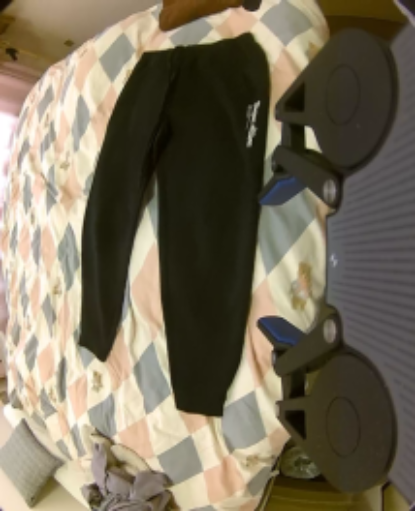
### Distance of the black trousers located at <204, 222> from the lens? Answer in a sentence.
The camera is 17.0 in from the black trousers located at <204, 222>.

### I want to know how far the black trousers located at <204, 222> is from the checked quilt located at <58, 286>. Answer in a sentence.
I'd say 23.4 in.

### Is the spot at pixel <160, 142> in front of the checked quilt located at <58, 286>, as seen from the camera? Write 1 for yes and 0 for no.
1

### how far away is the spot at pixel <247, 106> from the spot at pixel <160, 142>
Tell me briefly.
roughly 7.6 in

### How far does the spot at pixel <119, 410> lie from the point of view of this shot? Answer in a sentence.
I'd estimate 21.8 in.

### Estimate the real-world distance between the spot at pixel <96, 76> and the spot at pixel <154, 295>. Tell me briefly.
Best guess: 27.9 in.

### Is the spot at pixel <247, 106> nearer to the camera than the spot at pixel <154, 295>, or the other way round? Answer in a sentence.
The spot at pixel <247, 106> is closest.

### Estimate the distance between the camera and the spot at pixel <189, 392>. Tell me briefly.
Maybe 18.5 in.

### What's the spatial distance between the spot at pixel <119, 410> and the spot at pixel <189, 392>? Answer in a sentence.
That's roughly 10.5 in.

